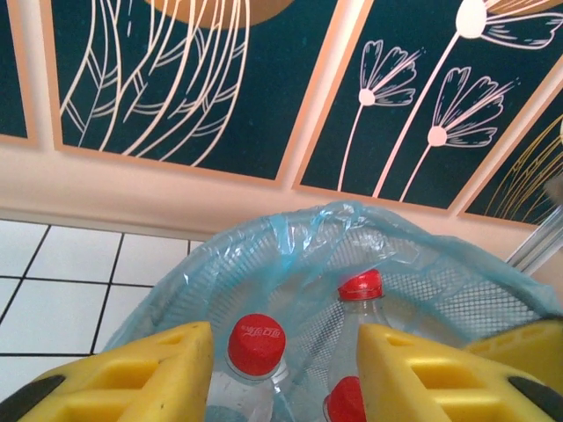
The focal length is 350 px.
[request] hmm, the red-capped bottle @ 256,343... left of my hand or right?
[reply] left
[request] Report the distance the red-capped bottle @ 256,343 lies ahead of the fingertips along the gripper's heading. Report lengths in mm. Leave out the unit.
[reply] 64
